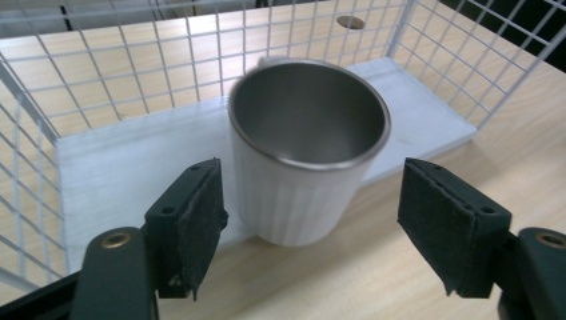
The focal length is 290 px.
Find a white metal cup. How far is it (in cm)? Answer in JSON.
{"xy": [309, 114], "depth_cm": 19.8}
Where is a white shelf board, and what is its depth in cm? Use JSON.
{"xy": [123, 160], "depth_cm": 23.9}
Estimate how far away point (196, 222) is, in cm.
7.7
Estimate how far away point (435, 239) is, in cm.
8.2
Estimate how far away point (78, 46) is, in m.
0.355
